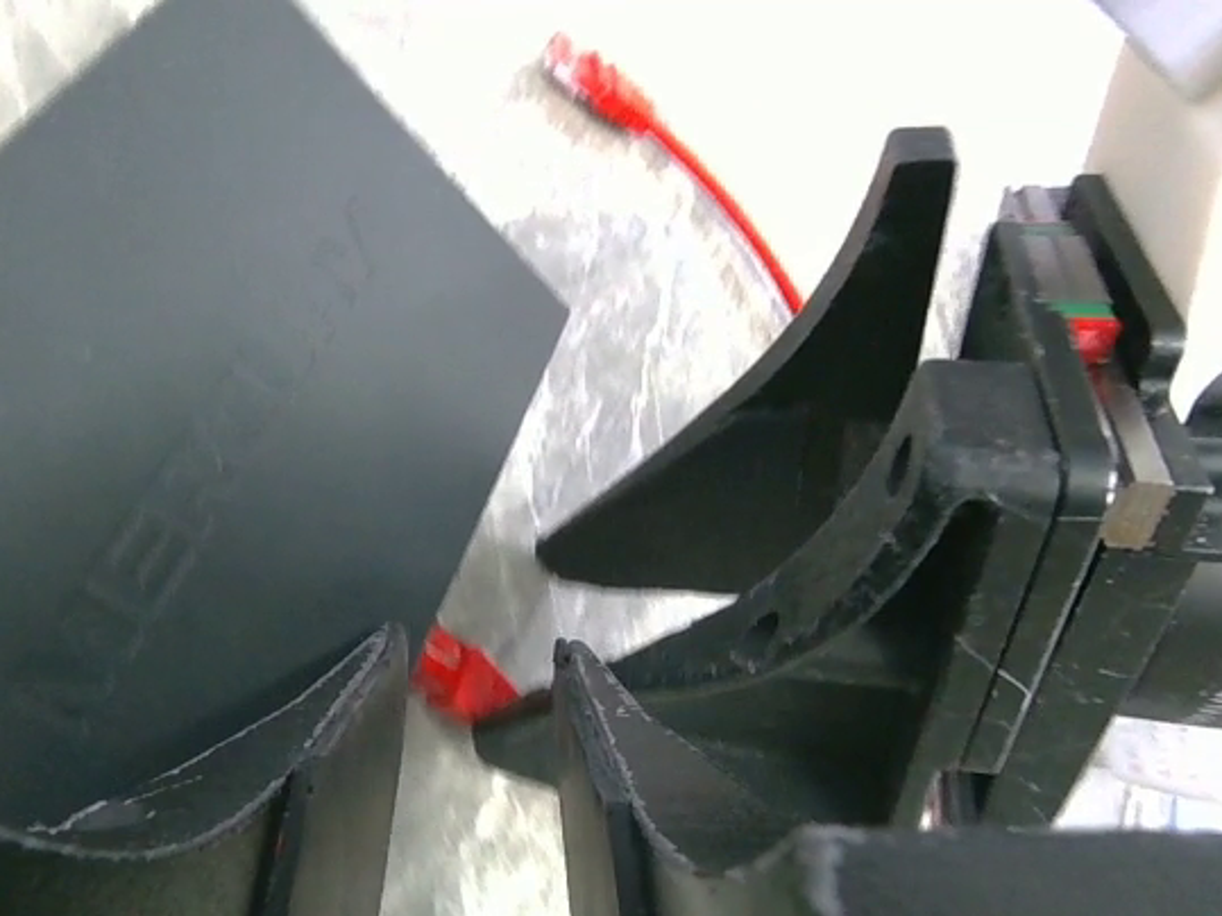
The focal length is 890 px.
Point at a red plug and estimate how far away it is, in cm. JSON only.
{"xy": [595, 85], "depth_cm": 26.8}
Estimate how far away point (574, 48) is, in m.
0.276
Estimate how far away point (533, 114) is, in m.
0.255
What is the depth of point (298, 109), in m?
0.162
